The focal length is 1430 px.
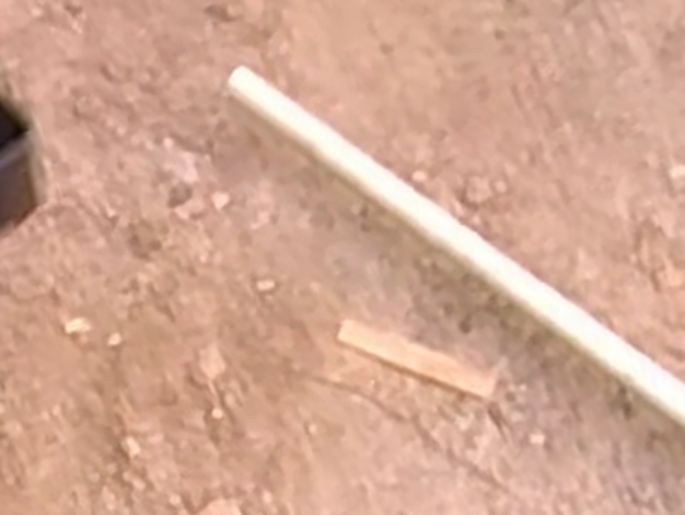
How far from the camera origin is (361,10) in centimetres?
76.3

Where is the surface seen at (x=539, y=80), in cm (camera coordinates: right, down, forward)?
(10.0, -9.0, 75.6)

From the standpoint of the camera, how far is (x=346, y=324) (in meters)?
0.672

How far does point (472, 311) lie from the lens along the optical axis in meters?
0.683

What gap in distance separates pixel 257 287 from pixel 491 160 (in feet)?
0.451

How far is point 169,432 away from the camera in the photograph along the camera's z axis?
634mm

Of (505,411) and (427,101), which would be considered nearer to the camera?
(505,411)

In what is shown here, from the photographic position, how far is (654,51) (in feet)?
2.521

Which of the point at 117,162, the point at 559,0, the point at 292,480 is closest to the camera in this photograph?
the point at 292,480

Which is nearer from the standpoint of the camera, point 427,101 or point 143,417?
point 143,417

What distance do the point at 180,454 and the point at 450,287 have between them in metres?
0.154

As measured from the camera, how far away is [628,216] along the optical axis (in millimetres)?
716

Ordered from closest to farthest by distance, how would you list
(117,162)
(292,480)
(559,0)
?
1. (292,480)
2. (117,162)
3. (559,0)

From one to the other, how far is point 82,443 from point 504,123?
27.2 centimetres

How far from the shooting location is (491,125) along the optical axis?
739mm

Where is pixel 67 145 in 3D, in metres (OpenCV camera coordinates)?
(-0.136, -0.056, 0.703)

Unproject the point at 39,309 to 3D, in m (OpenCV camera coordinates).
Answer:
(-0.141, 0.024, 0.657)

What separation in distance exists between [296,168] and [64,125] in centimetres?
11.8

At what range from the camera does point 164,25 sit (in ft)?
2.442

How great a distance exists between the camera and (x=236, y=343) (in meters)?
0.660

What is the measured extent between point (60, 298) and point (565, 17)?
0.308 metres

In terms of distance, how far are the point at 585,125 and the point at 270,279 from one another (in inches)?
7.28

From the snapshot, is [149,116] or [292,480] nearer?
[292,480]
